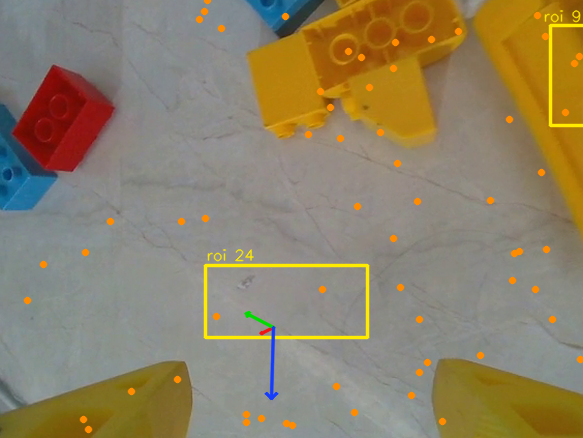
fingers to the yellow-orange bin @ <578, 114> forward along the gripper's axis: 7.6cm
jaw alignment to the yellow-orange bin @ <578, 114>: 9.4cm to the right, then 4.6cm up
